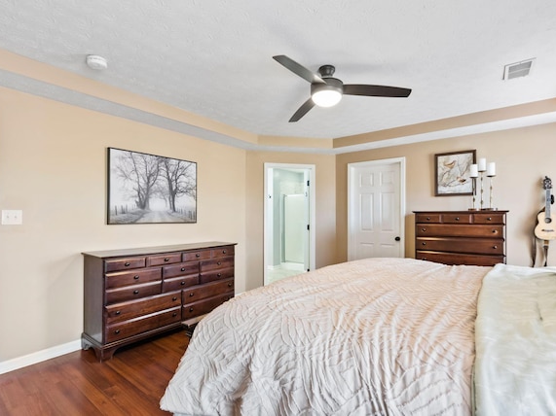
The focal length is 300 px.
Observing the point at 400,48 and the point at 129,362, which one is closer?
the point at 400,48

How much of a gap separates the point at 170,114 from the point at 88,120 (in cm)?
76

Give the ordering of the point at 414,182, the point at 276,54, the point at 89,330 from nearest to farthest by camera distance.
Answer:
1. the point at 276,54
2. the point at 89,330
3. the point at 414,182

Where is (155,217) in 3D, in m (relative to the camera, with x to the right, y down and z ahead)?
(-1.38, 0.10, 3.47)

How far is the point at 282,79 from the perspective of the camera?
2.62 m

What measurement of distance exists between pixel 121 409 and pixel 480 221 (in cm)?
366

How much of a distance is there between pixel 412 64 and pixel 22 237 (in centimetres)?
344

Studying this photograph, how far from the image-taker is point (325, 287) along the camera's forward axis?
1784 mm

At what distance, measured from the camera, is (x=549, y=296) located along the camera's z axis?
1.37 meters

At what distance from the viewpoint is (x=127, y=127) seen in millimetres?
3241

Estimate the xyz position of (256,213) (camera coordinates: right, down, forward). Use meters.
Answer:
(-0.33, 0.08, 4.76)

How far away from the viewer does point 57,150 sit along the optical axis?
9.03ft

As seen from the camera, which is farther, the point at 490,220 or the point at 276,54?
the point at 490,220

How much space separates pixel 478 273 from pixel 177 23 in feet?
8.57

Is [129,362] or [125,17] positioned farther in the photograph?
[129,362]

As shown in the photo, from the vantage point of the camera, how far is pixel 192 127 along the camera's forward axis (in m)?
3.61

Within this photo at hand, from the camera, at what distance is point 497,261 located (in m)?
3.18

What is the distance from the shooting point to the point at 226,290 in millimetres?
3641

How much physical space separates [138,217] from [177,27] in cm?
204

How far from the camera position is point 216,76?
2.60m

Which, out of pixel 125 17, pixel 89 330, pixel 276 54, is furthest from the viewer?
pixel 89 330

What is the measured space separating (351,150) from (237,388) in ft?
13.2

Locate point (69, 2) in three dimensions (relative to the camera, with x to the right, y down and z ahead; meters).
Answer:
(-1.17, -1.16, 1.75)
